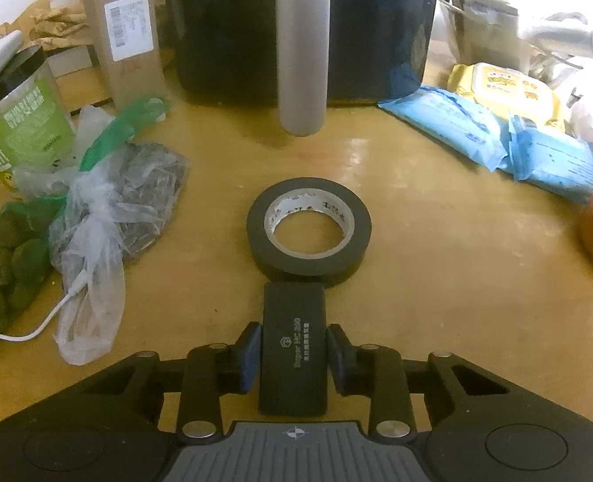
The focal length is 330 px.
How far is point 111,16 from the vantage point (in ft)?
0.655

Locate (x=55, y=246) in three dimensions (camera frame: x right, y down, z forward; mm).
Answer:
(-160, 1, 176)

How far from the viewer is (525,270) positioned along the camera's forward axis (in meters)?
0.191

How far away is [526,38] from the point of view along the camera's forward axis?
234mm

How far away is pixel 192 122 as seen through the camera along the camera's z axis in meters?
0.277

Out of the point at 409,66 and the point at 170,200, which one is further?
the point at 409,66

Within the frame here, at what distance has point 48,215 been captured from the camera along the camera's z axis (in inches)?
7.18

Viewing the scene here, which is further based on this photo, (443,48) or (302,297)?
(443,48)

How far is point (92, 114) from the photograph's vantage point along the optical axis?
23.9 centimetres

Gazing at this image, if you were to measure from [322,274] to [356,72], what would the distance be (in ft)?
0.623

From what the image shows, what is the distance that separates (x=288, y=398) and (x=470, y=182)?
8.54 inches

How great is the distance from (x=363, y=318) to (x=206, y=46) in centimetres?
24.4

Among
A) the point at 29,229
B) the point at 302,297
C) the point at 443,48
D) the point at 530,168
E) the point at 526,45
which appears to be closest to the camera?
the point at 302,297

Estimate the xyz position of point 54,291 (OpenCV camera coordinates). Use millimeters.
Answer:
(-165, 32, 177)

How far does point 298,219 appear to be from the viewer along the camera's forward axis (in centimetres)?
21.2

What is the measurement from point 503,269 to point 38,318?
316 mm

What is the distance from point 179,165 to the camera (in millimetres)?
236

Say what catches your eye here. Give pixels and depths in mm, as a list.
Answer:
- flat black rectangular plastic block [294, 351]: 133 mm
